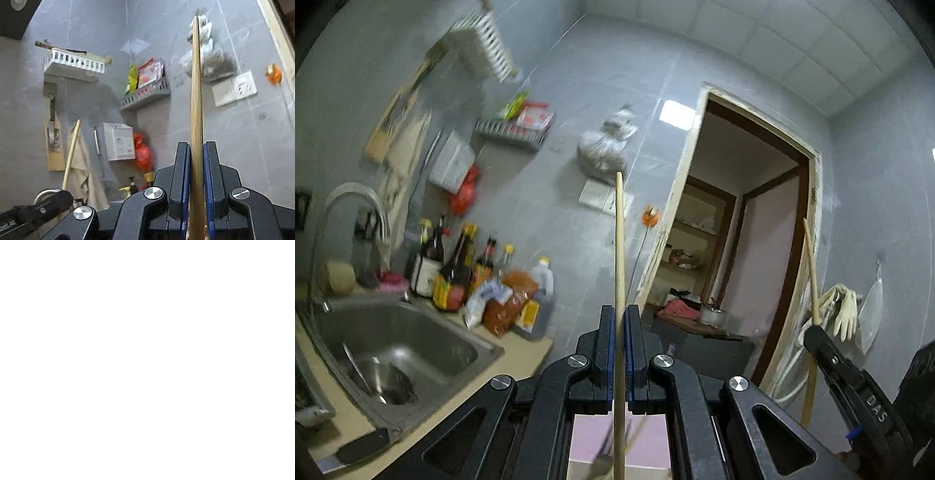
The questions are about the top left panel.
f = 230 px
lens-to-pixel column 45, row 160 distance:
80.2 cm
distant one of pixel column 240, row 20, pixel column 91, row 46:
Pixel column 91, row 46
pixel column 202, row 188 or pixel column 126, row 160 in front:
Pixel column 202, row 188
